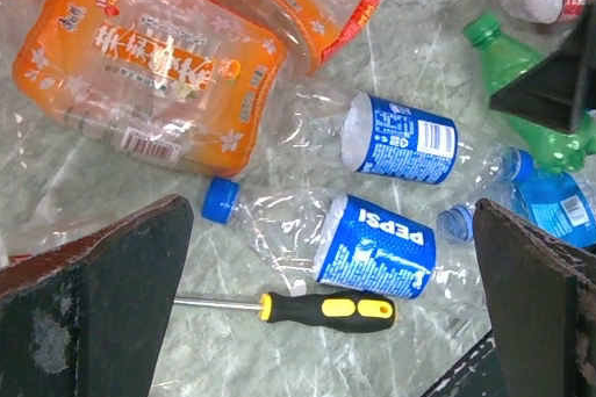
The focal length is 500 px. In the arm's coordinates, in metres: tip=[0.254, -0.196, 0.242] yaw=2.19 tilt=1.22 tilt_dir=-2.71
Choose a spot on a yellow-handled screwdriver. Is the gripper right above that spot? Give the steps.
Yellow-handled screwdriver: at (325, 308)
Spot straight below the gripper: (194, 255)
Error right in the picture ~ 0.090 m
Error up in the picture ~ -0.034 m
Picture right, in the arm's axes = (cos(yaw), sin(yaw)) = (cos(2.19), sin(2.19)) = (-0.580, 0.814)
Picture up, in the arm's axes = (-sin(yaw), cos(yaw)) = (-0.814, -0.580)
Move = error right * picture right + error up * picture up = 0.090 * (-0.580, 0.814) + (-0.034) * (-0.814, -0.580) = (-0.025, 0.093) m
New position = tip + move = (0.254, -0.196) + (-0.025, 0.093) = (0.229, -0.103) m
Distance to move = sqrt((-0.025)**2 + 0.093**2) = 0.096 m
Lined up (within 0.02 m)? 0.096 >= 0.02, so no
